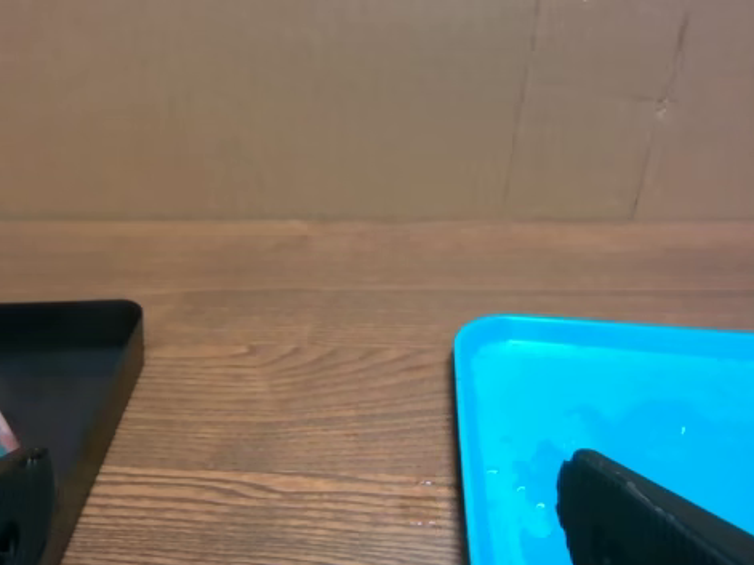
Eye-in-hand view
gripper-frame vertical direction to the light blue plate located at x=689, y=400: Down.
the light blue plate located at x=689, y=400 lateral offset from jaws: Right: 24.8 centimetres.
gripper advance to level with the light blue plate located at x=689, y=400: 19.9 centimetres.
